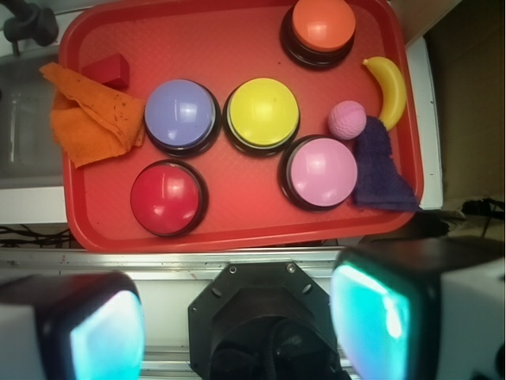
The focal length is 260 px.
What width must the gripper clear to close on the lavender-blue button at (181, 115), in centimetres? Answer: Looks like 7.4 cm.
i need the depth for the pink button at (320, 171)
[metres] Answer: Approximately 0.269 m.
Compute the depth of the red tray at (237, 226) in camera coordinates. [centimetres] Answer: About 29.9 cm from the camera.
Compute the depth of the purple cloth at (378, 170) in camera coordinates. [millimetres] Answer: It's about 289 mm away.
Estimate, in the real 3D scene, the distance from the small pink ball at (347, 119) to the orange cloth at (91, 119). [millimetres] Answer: Roughly 274 mm in a straight line.
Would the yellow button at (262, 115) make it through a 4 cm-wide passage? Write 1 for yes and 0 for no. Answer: 0
